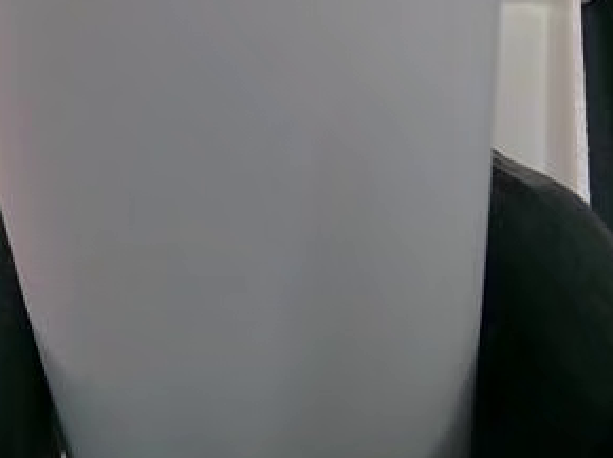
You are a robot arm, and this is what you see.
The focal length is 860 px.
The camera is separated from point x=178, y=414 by 6 cm.
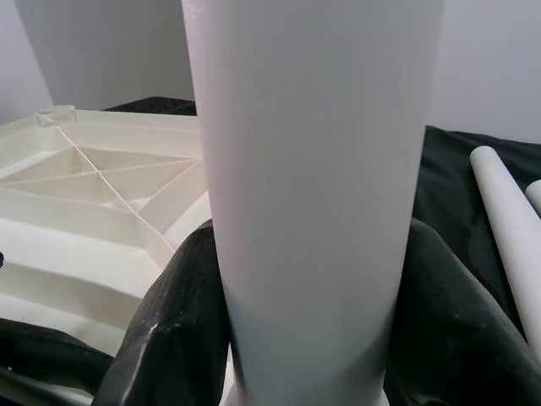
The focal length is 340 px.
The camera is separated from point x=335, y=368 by 6 cm.
